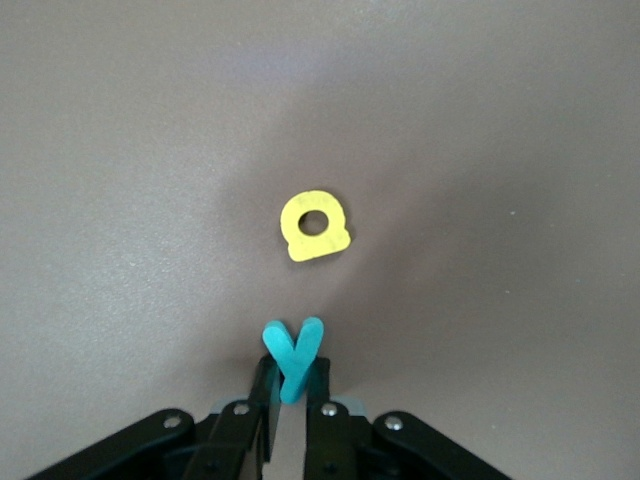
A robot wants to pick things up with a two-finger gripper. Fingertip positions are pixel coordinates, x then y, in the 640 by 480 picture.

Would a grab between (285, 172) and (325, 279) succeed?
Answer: Yes

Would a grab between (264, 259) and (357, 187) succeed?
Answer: Yes

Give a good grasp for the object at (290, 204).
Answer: [[257, 239], [368, 207]]

